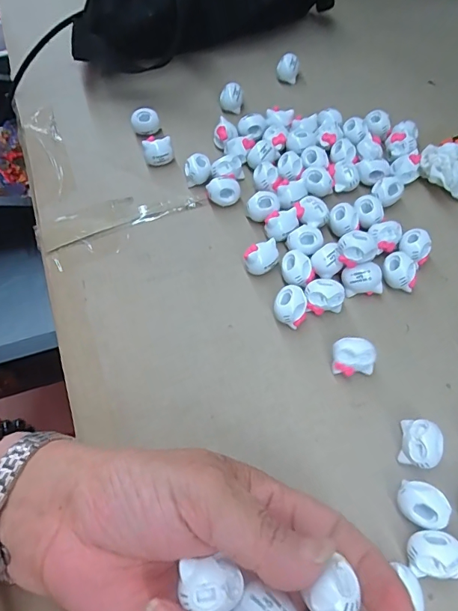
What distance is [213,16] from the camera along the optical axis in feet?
1.405

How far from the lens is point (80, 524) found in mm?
170

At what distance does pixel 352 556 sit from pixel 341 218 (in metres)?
0.221

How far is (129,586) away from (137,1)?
47.9cm

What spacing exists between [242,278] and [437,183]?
0.561 feet

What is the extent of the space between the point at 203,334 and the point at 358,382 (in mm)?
106

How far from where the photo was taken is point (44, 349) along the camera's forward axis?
0.439 m

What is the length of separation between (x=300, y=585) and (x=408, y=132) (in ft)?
1.121

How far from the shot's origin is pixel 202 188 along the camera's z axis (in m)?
0.354

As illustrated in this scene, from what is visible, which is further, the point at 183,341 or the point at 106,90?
the point at 106,90

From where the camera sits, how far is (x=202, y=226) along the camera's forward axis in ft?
1.106

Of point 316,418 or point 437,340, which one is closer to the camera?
point 316,418

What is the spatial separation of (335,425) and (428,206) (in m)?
0.198

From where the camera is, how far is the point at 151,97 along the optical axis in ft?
1.439

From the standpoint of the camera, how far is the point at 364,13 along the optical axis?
1.771 ft

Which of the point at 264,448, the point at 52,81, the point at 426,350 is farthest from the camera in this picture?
the point at 52,81

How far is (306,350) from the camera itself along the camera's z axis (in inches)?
11.20

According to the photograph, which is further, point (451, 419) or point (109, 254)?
point (109, 254)

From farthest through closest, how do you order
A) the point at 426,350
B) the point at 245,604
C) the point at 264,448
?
the point at 426,350
the point at 264,448
the point at 245,604

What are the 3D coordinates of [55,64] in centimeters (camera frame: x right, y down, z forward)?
(-17.5, -24.3, 43.5)

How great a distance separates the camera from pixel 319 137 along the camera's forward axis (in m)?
0.367

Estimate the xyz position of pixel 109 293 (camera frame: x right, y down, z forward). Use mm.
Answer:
(-87, -8, 313)

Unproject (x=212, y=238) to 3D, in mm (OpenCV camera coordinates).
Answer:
(-12, -52, 331)
